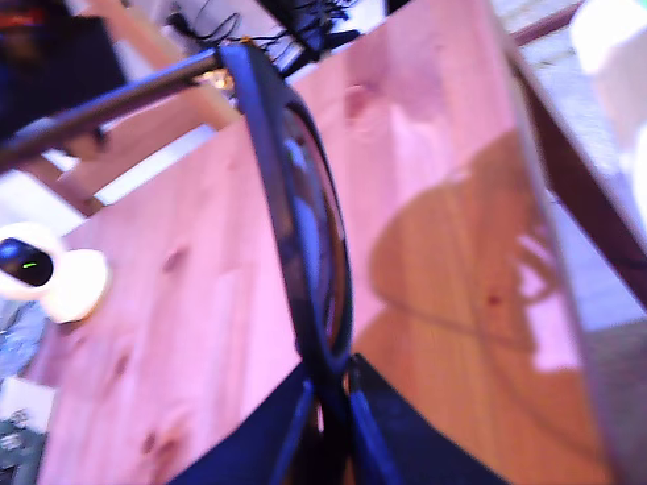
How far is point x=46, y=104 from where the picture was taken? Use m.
That's 0.159 m.
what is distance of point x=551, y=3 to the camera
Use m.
The camera is 1.462 m from point x=551, y=3.
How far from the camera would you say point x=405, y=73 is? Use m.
Maybe 0.475 m.
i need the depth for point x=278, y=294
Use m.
Roughly 0.451 m.
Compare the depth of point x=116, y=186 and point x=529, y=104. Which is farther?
That's point x=116, y=186.
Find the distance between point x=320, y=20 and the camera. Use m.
Somewhere near 1.313 m.
